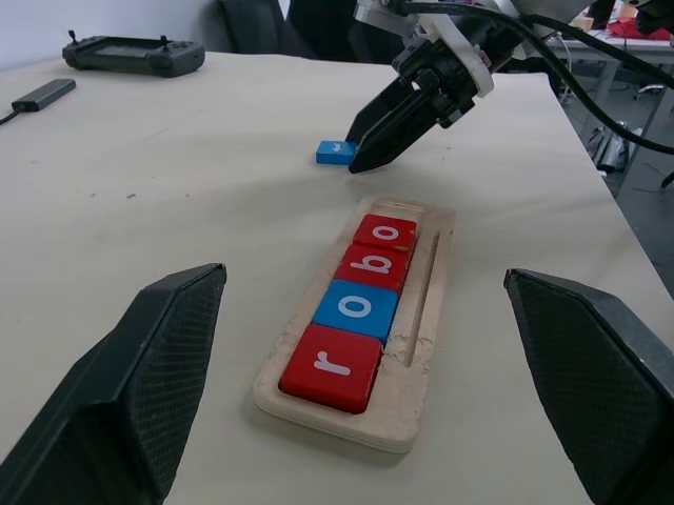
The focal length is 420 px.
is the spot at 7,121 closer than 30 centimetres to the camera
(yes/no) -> no
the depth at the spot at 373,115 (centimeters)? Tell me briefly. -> Close to 32.4 centimetres.
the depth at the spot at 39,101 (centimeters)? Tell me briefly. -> I'd say 42.7 centimetres.
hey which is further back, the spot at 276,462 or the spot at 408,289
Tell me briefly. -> My answer is the spot at 408,289.
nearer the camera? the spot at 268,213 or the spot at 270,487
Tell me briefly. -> The spot at 270,487 is nearer.
